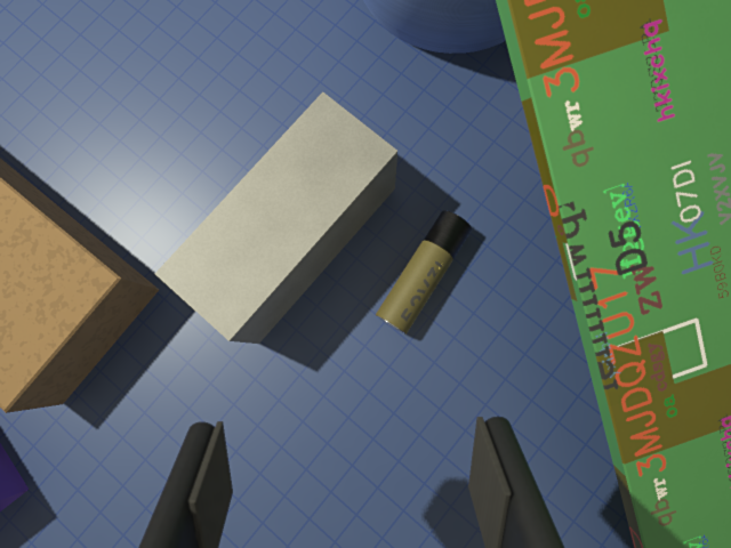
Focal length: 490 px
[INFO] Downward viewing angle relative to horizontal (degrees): 80
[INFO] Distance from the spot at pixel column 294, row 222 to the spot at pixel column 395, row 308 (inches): 2.0
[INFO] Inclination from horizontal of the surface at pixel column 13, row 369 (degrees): 0
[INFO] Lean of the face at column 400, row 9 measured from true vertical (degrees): 11
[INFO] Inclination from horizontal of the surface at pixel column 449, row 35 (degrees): 76
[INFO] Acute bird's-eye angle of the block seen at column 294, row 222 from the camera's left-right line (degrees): 49
